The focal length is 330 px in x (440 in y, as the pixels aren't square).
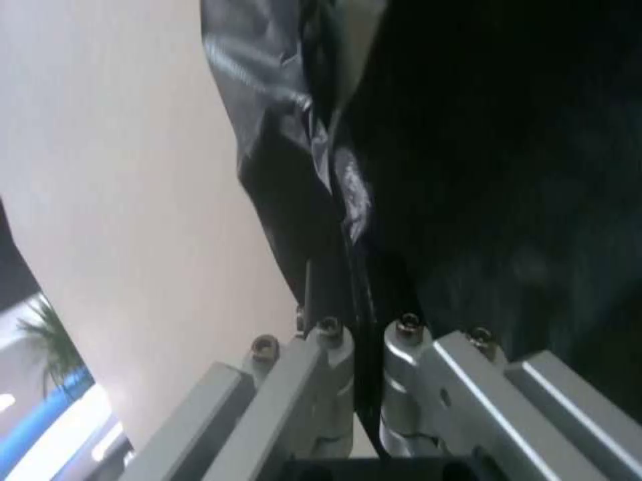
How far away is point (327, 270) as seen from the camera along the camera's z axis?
118 millimetres

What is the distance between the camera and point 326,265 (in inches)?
4.73

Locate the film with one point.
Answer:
(313, 174)

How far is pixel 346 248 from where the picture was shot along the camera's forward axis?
12.5 centimetres
